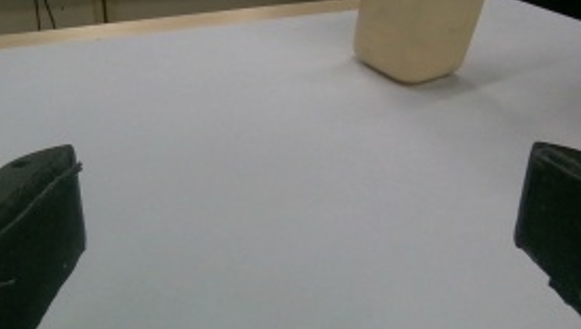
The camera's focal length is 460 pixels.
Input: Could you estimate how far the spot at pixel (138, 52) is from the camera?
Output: 15.7 inches
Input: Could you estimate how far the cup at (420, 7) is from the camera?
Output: 14.1 inches
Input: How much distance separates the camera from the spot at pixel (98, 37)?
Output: 17.7 inches
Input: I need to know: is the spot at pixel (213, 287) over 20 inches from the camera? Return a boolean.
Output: False
